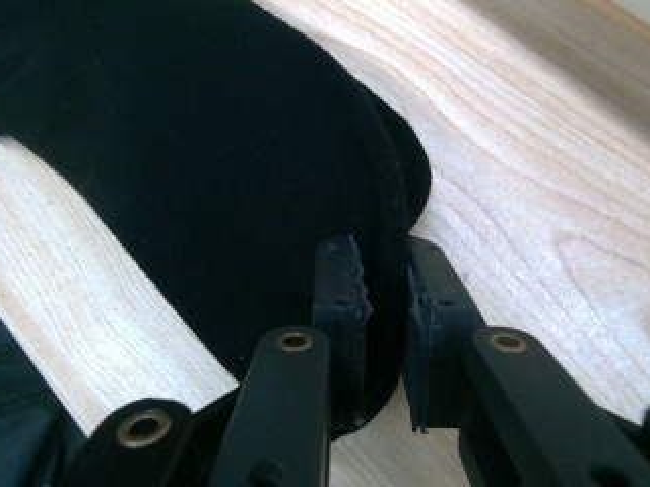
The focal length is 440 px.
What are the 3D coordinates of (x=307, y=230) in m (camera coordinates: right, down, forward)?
(-0.004, -0.003, 0.105)

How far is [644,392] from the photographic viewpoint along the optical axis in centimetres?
10.5

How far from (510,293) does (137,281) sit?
10.9cm

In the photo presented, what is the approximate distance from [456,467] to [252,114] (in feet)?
0.342

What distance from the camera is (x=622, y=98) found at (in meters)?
0.117

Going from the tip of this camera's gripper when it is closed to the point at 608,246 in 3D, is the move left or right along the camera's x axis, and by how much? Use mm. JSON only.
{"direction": "right", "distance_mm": 61}

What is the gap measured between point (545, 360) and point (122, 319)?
120 mm

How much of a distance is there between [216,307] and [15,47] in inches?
4.42

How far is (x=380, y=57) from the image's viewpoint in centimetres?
13.3

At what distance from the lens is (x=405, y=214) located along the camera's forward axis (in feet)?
0.308

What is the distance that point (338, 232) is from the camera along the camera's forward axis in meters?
0.101

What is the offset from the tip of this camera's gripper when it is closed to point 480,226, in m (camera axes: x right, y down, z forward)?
(0.030, -0.011, 0.007)

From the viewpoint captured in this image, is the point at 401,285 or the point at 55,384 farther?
the point at 55,384

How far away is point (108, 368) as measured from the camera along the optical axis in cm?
13.5

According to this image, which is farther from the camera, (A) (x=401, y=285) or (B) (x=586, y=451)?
(A) (x=401, y=285)

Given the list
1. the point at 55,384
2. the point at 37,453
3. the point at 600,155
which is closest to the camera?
the point at 600,155

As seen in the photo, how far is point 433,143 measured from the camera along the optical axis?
126mm

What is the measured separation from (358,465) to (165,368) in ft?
0.202

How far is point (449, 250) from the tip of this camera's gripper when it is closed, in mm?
24

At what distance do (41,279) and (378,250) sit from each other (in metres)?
0.115

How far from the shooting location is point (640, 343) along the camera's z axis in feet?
0.350

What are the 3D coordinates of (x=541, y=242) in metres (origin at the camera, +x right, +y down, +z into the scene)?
(0.058, 0.000, 0.115)

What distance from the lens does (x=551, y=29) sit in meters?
0.124

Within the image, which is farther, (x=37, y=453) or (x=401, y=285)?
(x=37, y=453)

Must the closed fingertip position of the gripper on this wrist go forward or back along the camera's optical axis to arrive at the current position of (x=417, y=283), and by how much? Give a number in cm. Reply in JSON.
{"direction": "back", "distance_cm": 3.1}

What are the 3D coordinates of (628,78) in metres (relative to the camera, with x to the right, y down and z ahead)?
(0.083, -0.045, 0.117)

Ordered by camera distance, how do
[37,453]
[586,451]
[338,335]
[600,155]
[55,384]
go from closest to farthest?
[586,451] → [338,335] → [600,155] → [55,384] → [37,453]
